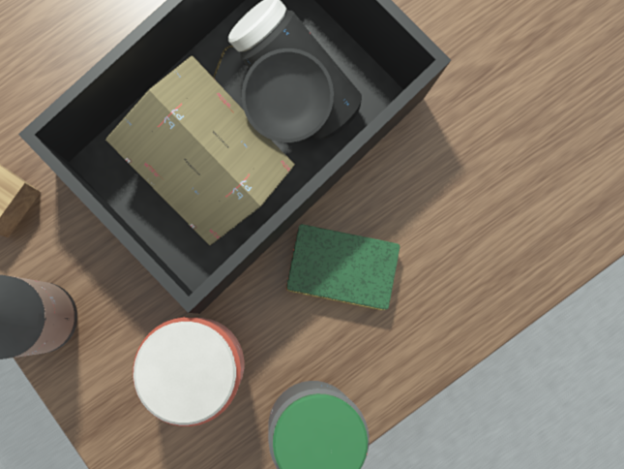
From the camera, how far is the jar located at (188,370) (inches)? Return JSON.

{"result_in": 25.0}

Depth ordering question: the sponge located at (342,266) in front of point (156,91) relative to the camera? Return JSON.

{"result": false}

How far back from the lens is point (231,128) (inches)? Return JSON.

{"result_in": 27.1}

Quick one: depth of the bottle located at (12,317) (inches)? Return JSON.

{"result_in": 23.7}

